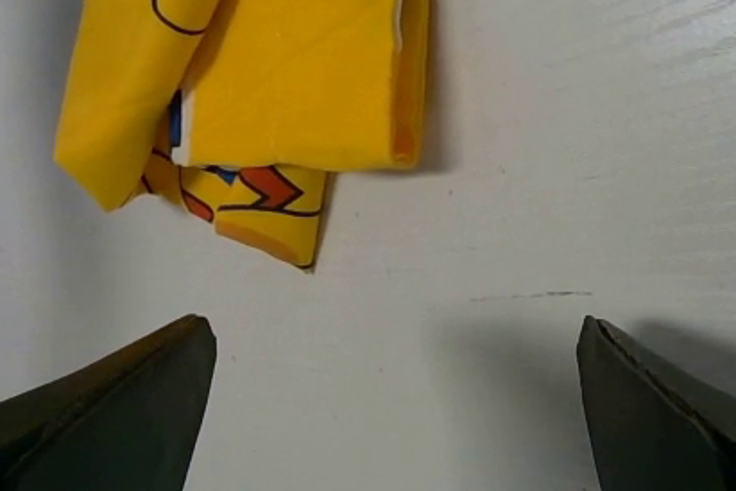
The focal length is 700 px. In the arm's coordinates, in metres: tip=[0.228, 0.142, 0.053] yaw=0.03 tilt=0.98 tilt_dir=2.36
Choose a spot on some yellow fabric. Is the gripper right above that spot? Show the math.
Yellow fabric: at (264, 68)
Going straight down, the gripper lands at: (518, 297)
Gap right in the picture ≈ -0.076 m
Gap up in the picture ≈ 0.056 m
Picture right, in the arm's axes = (cos(yaw), sin(yaw)) = (cos(0.03), sin(0.03)) = (1.000, 0.030)
Picture up, in the arm's axes = (-sin(yaw), cos(yaw)) = (-0.030, 1.000)
Move = gap right × picture right + gap up × picture up = -0.076 × (1.000, 0.030) + 0.056 × (-0.030, 1.000) = (-0.078, 0.054) m
Target = tip + move = (0.228, 0.142) + (-0.078, 0.054) = (0.150, 0.196) m
Length of the move = √((-0.078)² + 0.054²) = 0.095 m
Lined up (within 0.02 m)? 0.095 ≥ 0.02, so no
